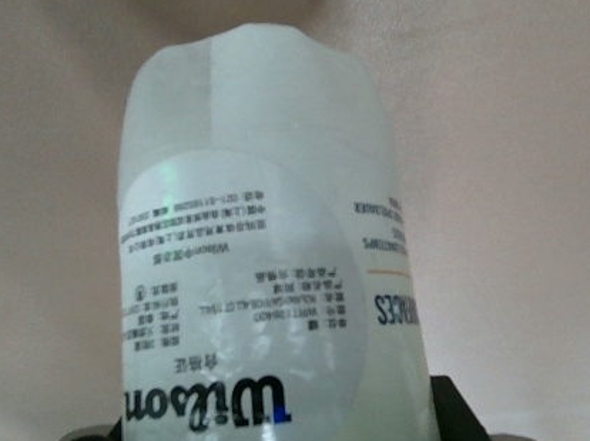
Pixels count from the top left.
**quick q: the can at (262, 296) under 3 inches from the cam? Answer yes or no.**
No.

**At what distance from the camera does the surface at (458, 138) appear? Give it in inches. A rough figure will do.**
Approx. 9 inches.

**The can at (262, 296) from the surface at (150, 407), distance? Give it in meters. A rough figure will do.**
Approx. 0.03 meters.

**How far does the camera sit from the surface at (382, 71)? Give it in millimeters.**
Approx. 205 millimeters.

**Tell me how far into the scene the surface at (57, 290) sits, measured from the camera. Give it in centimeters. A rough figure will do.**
Approx. 31 centimeters.

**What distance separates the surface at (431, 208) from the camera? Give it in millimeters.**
Approx. 267 millimeters.

